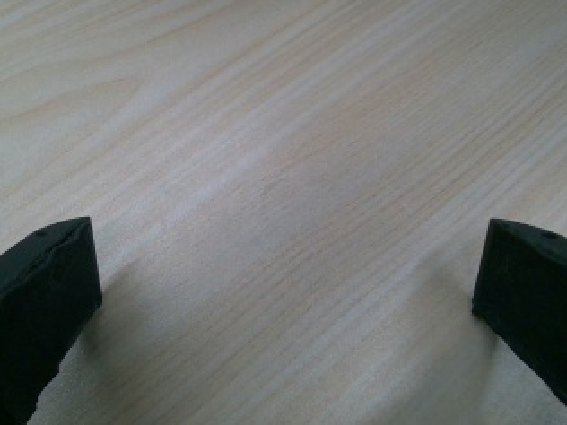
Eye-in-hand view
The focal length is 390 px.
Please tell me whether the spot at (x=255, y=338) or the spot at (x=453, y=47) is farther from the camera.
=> The spot at (x=453, y=47)
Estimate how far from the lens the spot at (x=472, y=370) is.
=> 9.6 cm
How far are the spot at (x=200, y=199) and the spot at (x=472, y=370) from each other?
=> 8.1 cm
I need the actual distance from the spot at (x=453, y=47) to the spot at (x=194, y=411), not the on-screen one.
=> 14.2 cm
